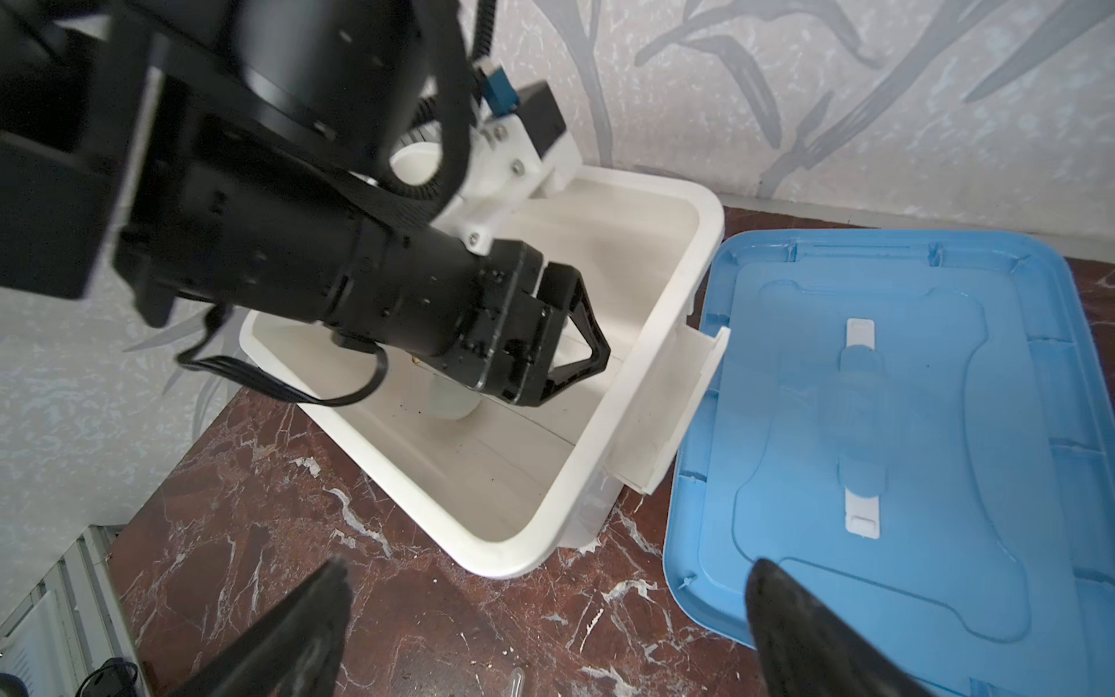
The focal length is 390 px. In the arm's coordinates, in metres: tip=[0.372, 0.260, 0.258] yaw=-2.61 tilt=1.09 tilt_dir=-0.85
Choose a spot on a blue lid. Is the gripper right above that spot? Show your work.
Blue lid: at (958, 422)
Spot straight below the gripper: (650, 610)
Offset right in the picture ≈ 0.232 m
Offset up in the picture ≈ 0.103 m
Picture right, in the arm's axes = (cos(yaw), sin(yaw)) = (cos(-2.61), sin(-2.61)) = (-0.862, -0.507)
Picture up, in the arm's axes = (-sin(yaw), cos(yaw)) = (0.507, -0.862)
Move = offset right · picture right + offset up · picture up = 0.232 · (-0.862, -0.507) + 0.103 · (0.507, -0.862) = (-0.148, -0.206) m
New position = tip + move = (0.372, 0.260) + (-0.148, -0.206) = (0.224, 0.054) m
Length of the move = √((-0.148)² + (-0.206)²) = 0.254 m
Lined up (within 0.02 m)? 0.254 ≥ 0.02, so no
